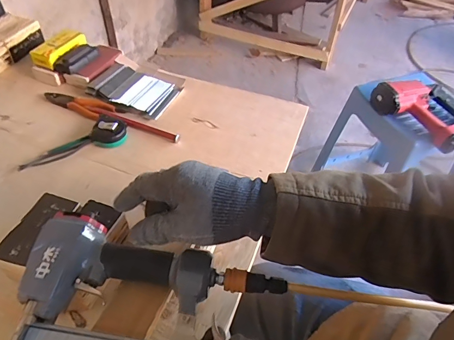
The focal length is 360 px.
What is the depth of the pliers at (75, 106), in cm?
79.3
